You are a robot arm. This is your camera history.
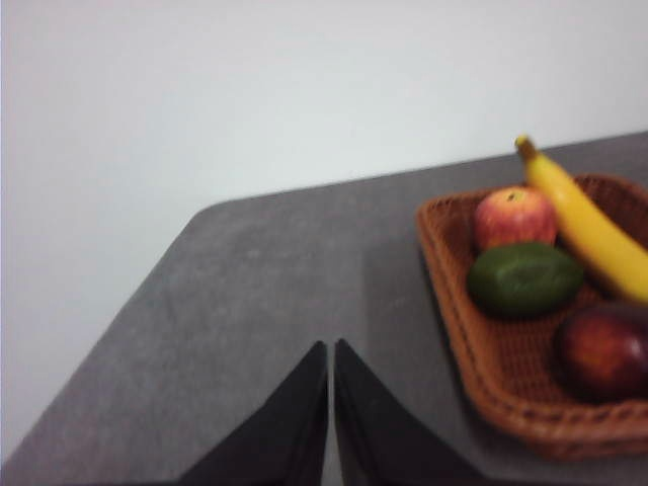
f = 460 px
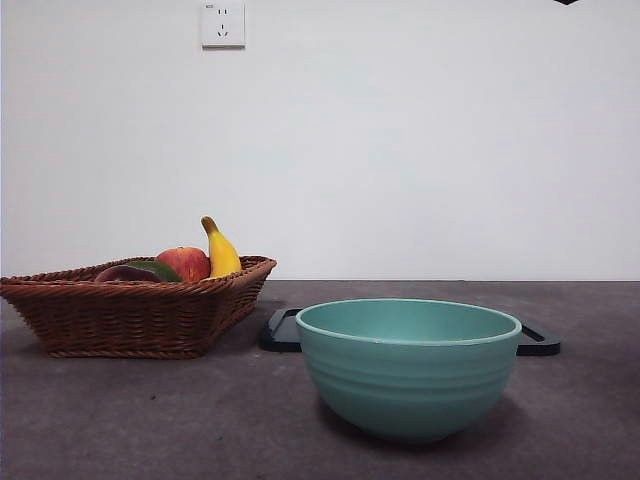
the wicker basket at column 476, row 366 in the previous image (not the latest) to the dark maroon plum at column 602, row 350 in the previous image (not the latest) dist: 7 centimetres
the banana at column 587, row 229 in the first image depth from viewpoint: 37 centimetres
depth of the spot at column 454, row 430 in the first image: 29 centimetres
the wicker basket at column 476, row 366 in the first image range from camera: 25 centimetres
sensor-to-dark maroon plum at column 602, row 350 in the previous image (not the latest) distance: 25 centimetres
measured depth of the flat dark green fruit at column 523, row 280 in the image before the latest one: 33 centimetres
